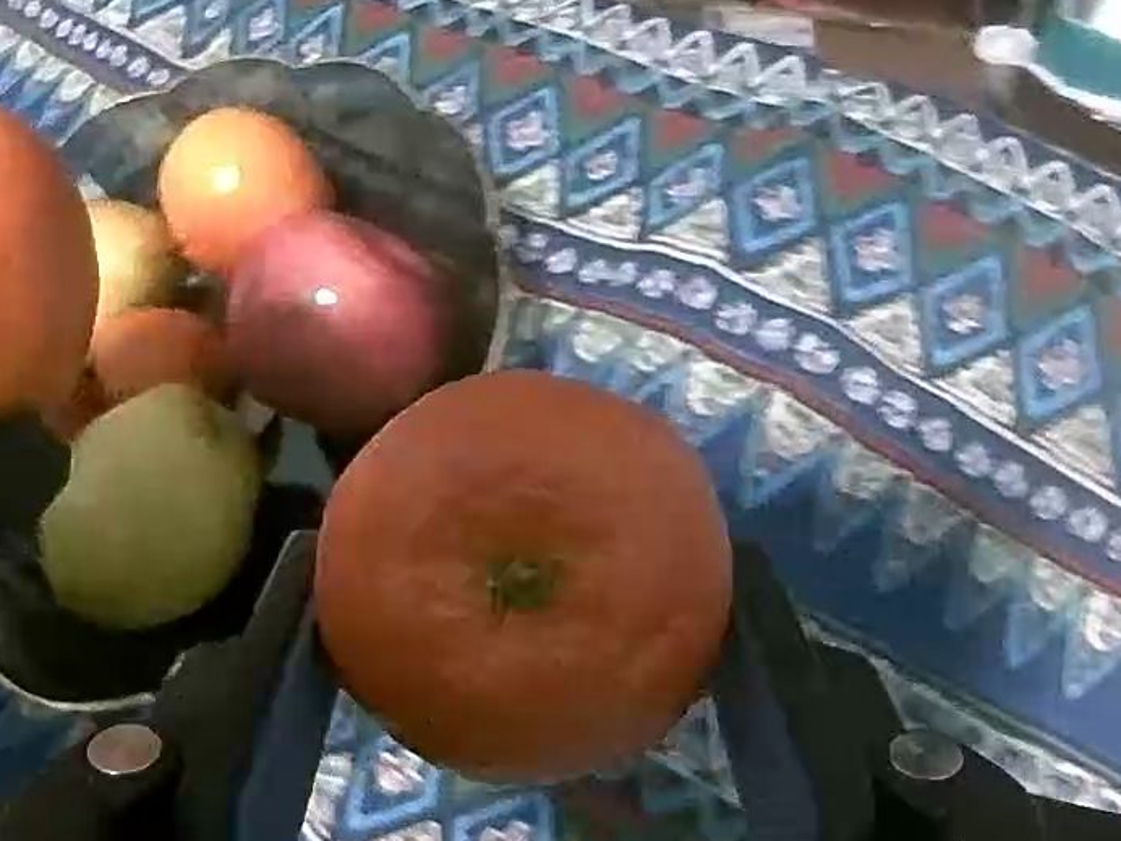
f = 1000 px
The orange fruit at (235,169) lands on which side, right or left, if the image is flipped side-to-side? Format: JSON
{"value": "right"}
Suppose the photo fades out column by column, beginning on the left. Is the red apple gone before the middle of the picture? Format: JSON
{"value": "yes"}
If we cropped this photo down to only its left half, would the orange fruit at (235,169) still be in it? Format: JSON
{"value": "yes"}
